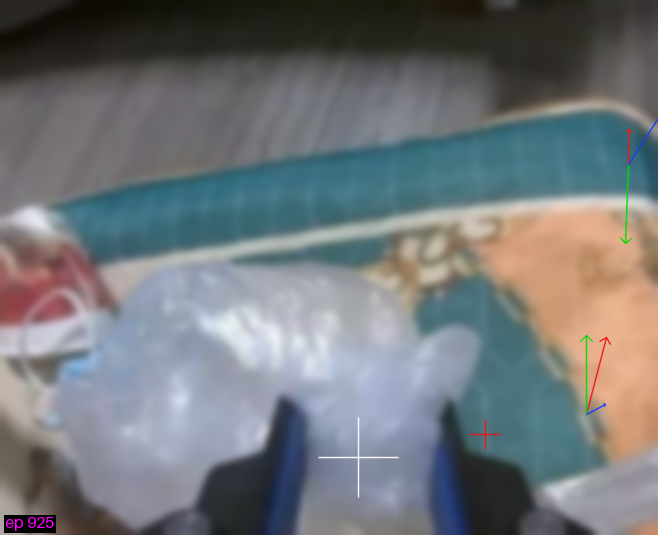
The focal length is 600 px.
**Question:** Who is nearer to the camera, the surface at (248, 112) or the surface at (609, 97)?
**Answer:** The surface at (609, 97) is nearer the lens.

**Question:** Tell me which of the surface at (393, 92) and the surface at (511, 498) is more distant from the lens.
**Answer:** Looks like the surface at (393, 92).

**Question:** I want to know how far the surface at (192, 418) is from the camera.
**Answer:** The surface at (192, 418) sits about 12.6 centimetres away.

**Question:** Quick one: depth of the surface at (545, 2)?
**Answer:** 61.6 centimetres or so.

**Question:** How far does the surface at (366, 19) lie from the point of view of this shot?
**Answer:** Close to 68.9 centimetres.

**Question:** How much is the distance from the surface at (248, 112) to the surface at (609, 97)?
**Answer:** Around 39.8 centimetres.

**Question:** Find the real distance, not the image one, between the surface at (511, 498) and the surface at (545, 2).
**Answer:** I'd say 67.0 centimetres.

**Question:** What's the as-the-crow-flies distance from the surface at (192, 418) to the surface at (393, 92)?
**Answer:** About 54.9 centimetres apart.

